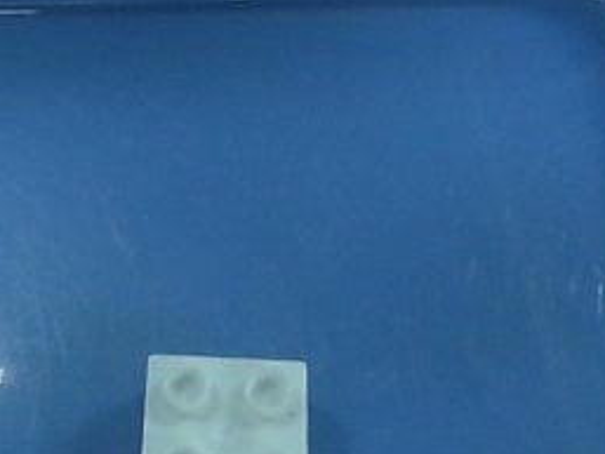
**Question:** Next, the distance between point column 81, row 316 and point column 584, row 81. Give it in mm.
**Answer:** 142

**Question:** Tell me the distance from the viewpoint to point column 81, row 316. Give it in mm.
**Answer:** 241

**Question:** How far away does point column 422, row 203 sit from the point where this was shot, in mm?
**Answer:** 264

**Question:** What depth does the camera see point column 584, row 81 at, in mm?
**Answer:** 287

